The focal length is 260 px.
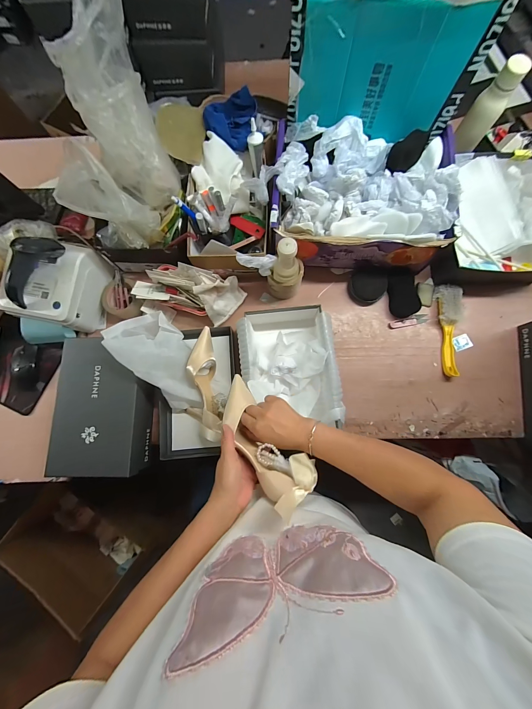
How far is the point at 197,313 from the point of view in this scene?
0.645m

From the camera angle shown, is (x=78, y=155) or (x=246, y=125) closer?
(x=78, y=155)

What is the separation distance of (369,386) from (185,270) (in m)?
0.526

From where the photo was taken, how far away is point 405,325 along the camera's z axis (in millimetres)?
664

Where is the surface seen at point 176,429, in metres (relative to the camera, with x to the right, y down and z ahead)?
(-0.220, 0.185, 0.643)

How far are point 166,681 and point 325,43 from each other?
875mm

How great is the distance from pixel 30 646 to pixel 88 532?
34.1cm

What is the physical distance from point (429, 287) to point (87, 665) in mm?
879

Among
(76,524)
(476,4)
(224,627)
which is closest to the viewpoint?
(224,627)

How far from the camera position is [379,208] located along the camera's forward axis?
1.869 ft

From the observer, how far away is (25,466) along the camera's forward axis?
2.100ft

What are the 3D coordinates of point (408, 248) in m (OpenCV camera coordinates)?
(0.311, -0.233, 0.574)

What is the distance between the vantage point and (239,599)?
226 mm

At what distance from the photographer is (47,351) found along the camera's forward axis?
2.239 ft

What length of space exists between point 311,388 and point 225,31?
2.586 m

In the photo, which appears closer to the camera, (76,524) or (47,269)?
(47,269)

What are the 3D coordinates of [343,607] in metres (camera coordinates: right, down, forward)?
(0.059, 0.192, 0.199)

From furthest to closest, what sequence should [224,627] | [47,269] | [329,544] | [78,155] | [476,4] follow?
[47,269] → [78,155] → [476,4] → [329,544] → [224,627]

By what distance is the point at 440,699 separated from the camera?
0.485ft

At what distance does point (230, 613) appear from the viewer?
21.4cm

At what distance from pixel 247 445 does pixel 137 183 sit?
0.603 m

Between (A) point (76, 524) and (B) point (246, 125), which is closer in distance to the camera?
(B) point (246, 125)

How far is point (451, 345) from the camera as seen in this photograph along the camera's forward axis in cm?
64.2
